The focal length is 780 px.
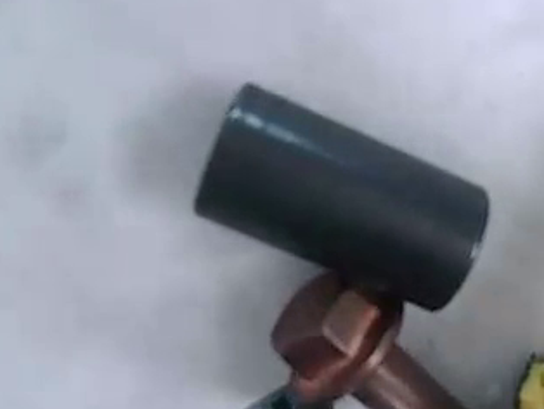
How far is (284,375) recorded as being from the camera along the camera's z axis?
120mm

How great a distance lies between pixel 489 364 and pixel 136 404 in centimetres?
5.5

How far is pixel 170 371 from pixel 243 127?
45mm

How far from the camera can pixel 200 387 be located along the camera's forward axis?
0.12 metres

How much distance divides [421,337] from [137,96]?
54 millimetres

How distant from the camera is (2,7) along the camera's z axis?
0.11 m

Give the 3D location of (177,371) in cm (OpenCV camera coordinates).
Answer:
(-1.4, 2.6, 12.2)

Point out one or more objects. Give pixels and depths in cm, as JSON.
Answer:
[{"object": "coppery bolt", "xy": [395, 382], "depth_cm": 11.4}]

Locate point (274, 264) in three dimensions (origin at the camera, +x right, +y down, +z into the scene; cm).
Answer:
(0.0, 0.9, 11.6)

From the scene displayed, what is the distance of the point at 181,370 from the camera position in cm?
12.2

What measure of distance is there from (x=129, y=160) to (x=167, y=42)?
17 millimetres

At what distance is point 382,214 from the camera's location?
0.318ft

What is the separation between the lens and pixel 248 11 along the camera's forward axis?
0.11 m

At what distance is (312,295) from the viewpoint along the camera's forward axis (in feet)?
0.37

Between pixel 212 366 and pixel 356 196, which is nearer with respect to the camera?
pixel 356 196

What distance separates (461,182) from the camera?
0.10 m
